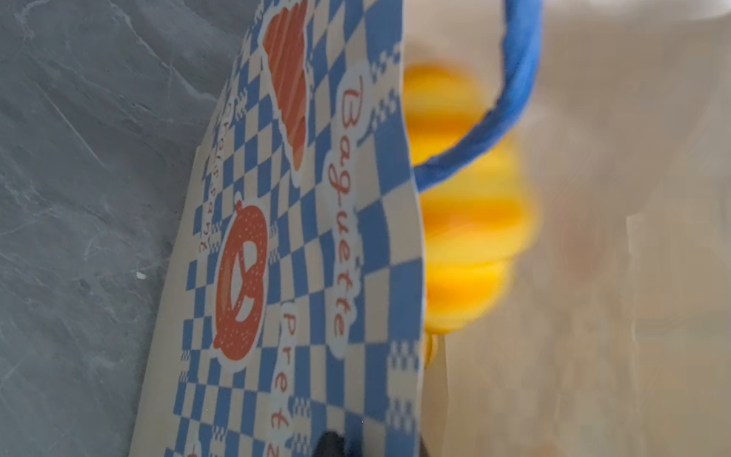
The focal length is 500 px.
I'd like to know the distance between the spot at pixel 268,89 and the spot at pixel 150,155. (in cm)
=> 22.5 centimetres
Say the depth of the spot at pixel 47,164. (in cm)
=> 30.6 centimetres
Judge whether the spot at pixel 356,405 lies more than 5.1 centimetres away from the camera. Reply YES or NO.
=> YES
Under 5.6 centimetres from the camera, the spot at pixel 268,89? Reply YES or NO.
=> NO
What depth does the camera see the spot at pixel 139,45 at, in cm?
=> 34.2 centimetres
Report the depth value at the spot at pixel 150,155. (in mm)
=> 331 millimetres
